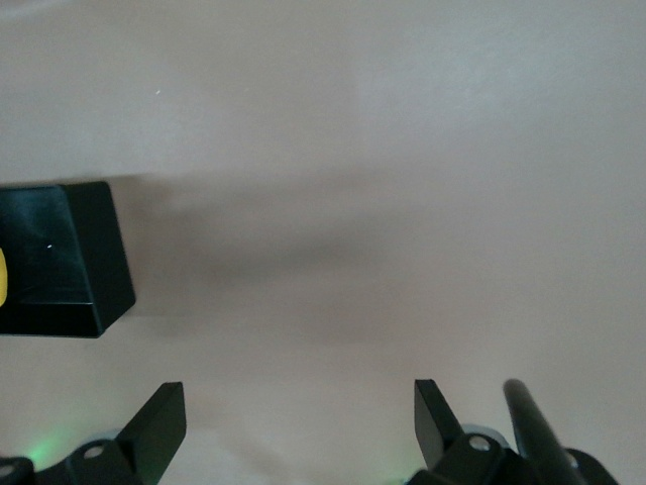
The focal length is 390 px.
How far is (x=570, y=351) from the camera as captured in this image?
0.569m

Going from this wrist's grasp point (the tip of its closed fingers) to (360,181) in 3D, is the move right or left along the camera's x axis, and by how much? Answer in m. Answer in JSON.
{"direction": "right", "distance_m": 0.061}

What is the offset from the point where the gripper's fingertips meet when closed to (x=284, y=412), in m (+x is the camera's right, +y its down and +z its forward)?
(-0.064, 0.245, 0.541)

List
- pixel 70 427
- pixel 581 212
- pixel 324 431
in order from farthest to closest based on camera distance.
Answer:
pixel 70 427
pixel 324 431
pixel 581 212

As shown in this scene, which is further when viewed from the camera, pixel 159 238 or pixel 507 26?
pixel 159 238

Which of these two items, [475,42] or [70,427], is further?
[70,427]

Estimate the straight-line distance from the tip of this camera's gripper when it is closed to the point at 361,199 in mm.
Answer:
426

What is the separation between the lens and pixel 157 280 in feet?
2.218

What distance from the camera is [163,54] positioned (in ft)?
1.842

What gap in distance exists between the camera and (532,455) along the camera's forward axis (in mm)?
120

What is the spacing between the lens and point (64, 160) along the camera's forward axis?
2.113ft

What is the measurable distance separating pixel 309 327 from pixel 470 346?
0.835 feet

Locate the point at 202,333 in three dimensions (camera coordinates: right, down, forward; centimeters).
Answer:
(-21.8, 15.9, 69.0)

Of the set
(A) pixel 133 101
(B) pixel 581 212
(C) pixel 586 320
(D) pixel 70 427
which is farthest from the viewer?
(D) pixel 70 427

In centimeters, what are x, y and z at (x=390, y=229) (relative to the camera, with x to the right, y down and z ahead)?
(9.4, -2.1, 57.0)

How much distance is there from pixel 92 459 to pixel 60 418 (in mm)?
941

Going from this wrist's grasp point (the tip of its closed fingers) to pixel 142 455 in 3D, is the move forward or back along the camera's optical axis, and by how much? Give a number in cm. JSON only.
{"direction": "back", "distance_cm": 4.9}

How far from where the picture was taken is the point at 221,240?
63.0 cm

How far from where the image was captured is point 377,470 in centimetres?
70.1

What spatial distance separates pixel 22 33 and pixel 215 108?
12.93 inches

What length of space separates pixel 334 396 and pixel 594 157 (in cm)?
52.8

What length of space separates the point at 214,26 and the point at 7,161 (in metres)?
0.444

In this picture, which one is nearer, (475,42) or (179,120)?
(475,42)

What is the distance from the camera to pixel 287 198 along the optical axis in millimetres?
588

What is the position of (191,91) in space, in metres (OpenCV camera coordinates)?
(-0.197, -0.224, 0.569)

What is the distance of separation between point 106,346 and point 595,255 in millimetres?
833

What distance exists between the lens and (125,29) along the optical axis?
0.562 meters
